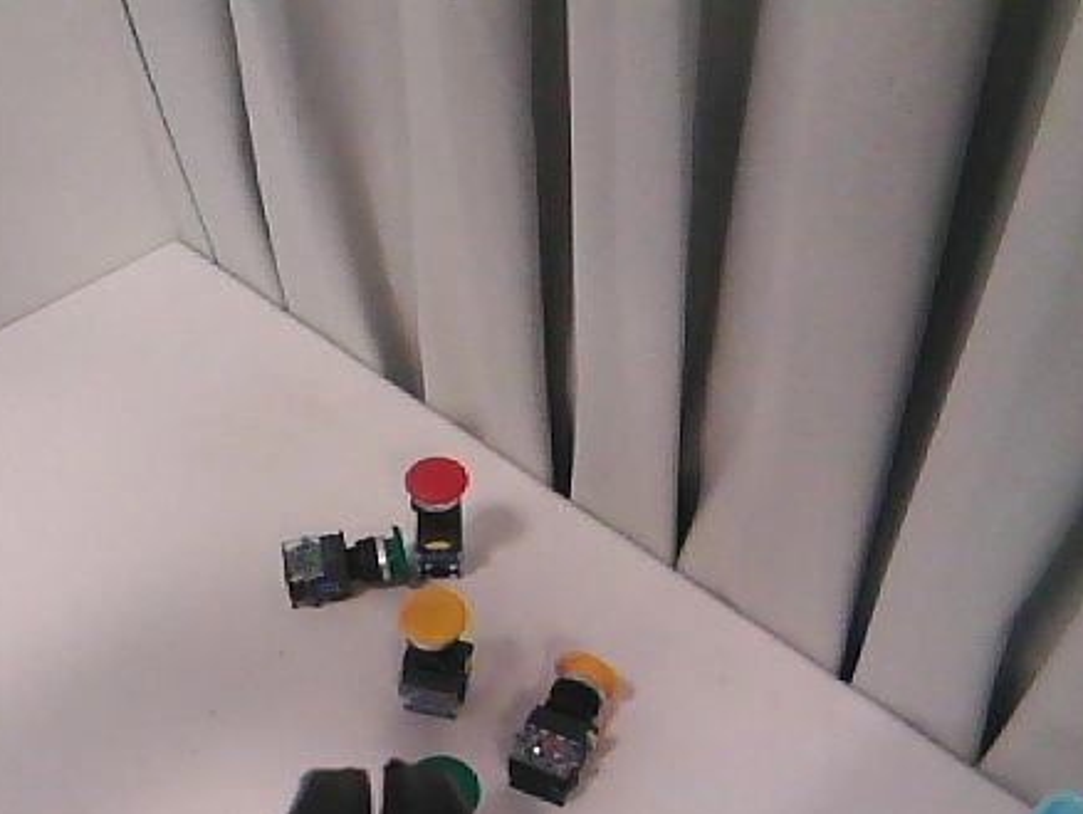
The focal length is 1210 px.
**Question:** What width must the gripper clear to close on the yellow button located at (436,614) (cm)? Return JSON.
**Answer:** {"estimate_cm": 4}

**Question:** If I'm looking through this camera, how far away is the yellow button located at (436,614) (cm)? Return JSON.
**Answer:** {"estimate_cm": 67}

